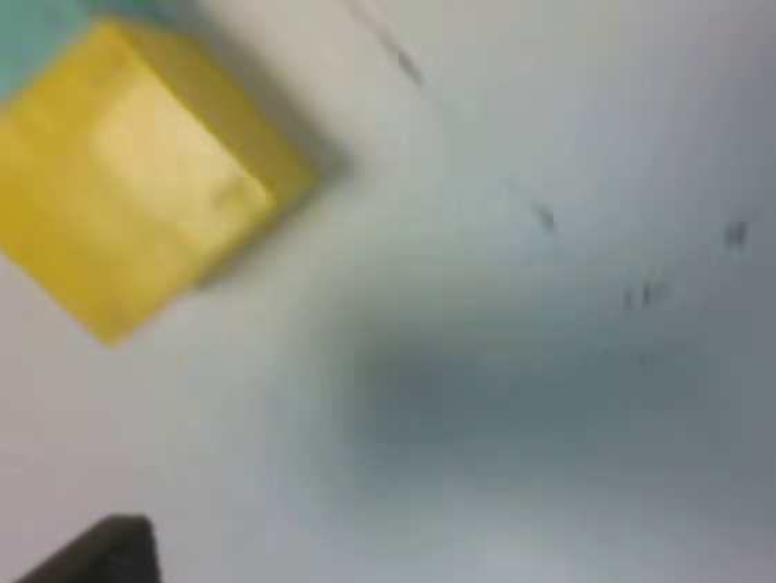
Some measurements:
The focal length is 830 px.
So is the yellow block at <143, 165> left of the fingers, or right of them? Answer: Left
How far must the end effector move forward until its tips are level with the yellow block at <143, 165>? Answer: 3.7 cm
